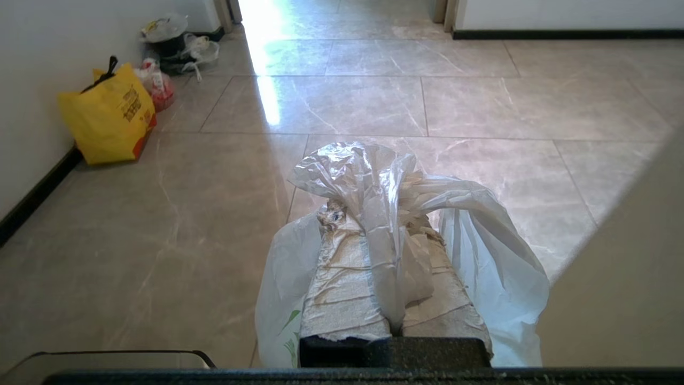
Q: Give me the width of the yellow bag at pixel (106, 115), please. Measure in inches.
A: Roughly 11.2 in.
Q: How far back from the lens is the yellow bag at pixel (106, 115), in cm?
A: Approximately 106.4 cm.
